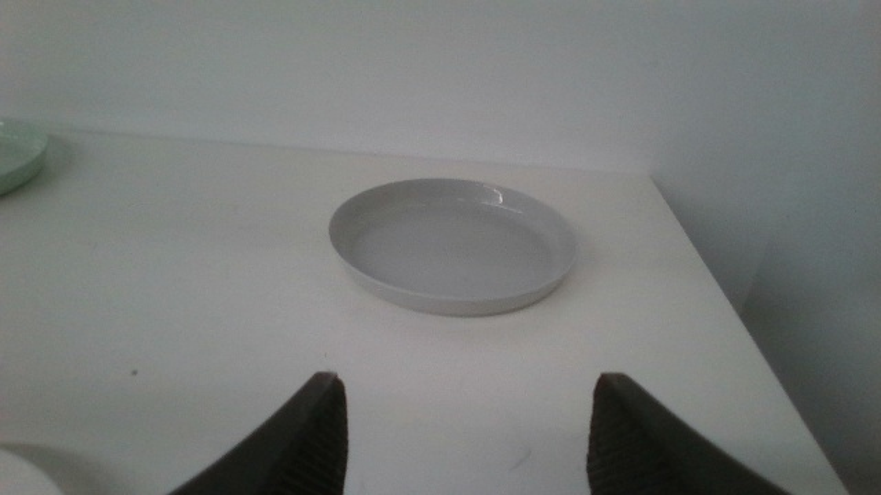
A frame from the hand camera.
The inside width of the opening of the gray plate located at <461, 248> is 18 centimeters.
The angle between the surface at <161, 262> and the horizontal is 0°.
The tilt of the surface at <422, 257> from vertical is 89°.
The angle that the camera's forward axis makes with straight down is 60°.
